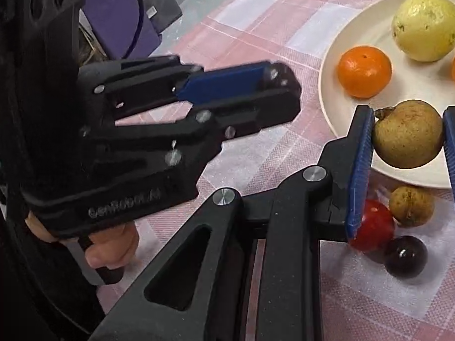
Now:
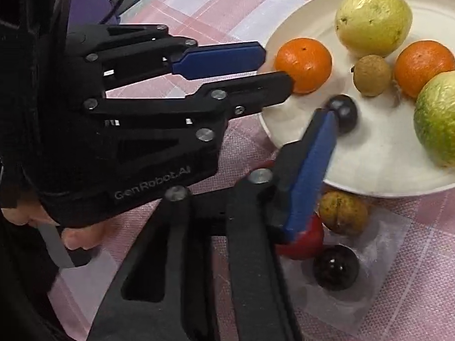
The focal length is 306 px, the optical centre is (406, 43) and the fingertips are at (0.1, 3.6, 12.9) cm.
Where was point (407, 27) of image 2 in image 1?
out of view
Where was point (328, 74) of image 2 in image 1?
[388, 78]
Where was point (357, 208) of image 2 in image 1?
[426, 199]
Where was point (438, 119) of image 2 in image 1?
out of view
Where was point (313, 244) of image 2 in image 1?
[383, 237]
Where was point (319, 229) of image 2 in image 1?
[389, 223]
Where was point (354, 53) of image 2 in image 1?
[412, 57]
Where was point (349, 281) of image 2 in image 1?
[418, 268]
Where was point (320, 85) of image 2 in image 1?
[381, 89]
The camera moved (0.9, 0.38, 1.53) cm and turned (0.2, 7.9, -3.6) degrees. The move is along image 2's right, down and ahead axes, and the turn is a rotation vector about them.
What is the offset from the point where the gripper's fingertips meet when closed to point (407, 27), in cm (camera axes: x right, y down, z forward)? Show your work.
In image 1: out of view, so can't triangulate
Depth by eye ~ 22.2 cm
Right of the camera = (x - centre x) * depth / focal length = (407 - 406) * 22.2 / 306 = 0.1 cm
Down from the camera = (y - centre y) * depth / focal length = (27 - 43) * 22.2 / 306 = -1.2 cm
Offset = (right, down, depth) - fingertips = (0.1, -1.2, 22.2) - (0.1, 3.6, 12.9) = (0.0, -4.8, 9.3) cm
Is that point where the fingertips would close? no
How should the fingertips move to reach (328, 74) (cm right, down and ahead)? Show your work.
In image 1: (388, 78)
Lens distortion: too large to triangulate
Depth by eye ~ 20.7 cm
Right of the camera ~ -5.5 cm
Down from the camera ~ 2.1 cm
Offset = (right, down, depth) - fingertips = (-5.5, 2.1, 20.7) - (0.1, 3.6, 12.9) = (-5.6, -1.5, 7.8) cm
Is that point where the fingertips would close? no
